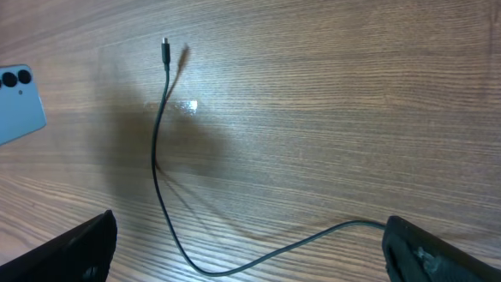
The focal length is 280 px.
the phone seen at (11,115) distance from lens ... 27 centimeters
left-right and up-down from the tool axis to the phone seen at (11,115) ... Left by 23 centimeters; down by 3 centimeters
